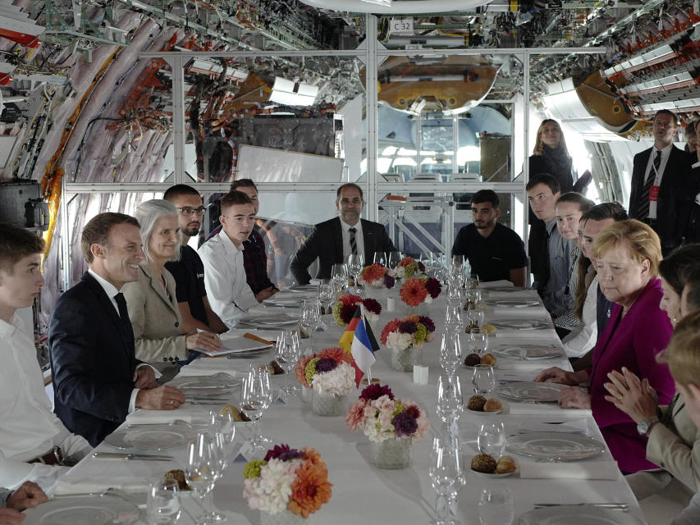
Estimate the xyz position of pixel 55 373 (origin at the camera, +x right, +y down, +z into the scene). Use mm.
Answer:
(-1101, 416, 3153)

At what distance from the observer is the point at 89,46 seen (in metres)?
6.50

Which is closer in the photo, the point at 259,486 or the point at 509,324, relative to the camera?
the point at 259,486

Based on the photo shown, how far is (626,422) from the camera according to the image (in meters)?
3.00

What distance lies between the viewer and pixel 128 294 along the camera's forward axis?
13.4 feet

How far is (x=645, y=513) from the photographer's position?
2661 millimetres

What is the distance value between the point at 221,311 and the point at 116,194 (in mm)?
3619

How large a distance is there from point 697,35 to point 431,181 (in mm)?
2649

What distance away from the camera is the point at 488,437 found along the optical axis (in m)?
2.23

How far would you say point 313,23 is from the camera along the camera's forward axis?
10.4m

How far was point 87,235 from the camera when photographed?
3.42m

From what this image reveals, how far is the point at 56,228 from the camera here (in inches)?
314

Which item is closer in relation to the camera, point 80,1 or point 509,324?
point 509,324

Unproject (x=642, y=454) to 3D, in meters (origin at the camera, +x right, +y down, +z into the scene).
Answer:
(1.03, 0.67, 2.95)

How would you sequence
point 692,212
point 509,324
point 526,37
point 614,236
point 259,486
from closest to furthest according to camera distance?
point 259,486 → point 614,236 → point 509,324 → point 692,212 → point 526,37

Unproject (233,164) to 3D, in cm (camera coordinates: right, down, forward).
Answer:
(-110, -93, 798)

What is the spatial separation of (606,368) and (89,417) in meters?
1.96

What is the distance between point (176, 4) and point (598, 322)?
442 centimetres

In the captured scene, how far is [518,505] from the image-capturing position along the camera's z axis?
2.04 meters

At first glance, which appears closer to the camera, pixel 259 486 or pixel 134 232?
pixel 259 486

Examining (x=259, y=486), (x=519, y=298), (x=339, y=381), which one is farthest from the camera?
(x=519, y=298)

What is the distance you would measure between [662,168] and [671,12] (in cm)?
139

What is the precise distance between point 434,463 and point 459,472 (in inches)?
2.3
